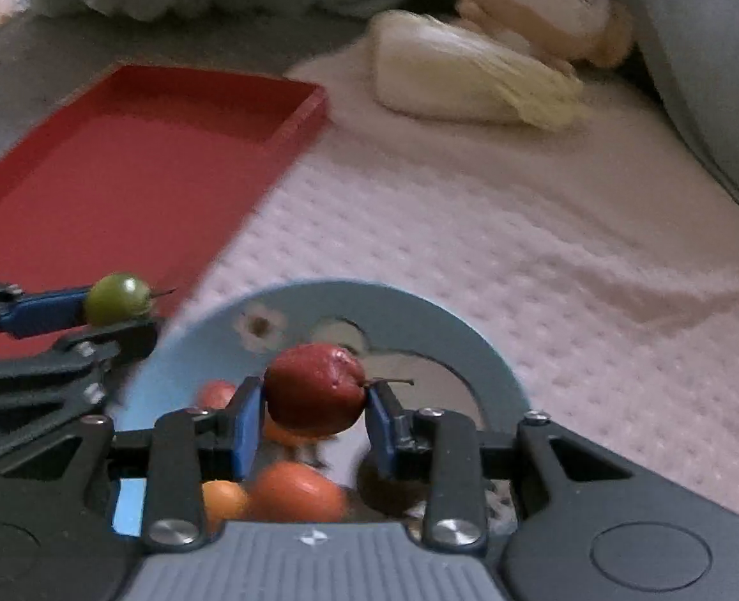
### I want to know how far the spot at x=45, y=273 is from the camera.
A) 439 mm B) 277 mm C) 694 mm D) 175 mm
B

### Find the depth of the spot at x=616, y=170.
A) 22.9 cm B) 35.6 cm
B

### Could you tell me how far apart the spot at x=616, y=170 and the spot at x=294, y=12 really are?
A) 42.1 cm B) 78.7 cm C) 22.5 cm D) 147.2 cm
A

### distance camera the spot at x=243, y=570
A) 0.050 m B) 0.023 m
A

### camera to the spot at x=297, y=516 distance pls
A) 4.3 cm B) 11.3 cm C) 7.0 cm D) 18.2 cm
D

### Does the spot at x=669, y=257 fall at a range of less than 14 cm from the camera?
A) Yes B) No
B

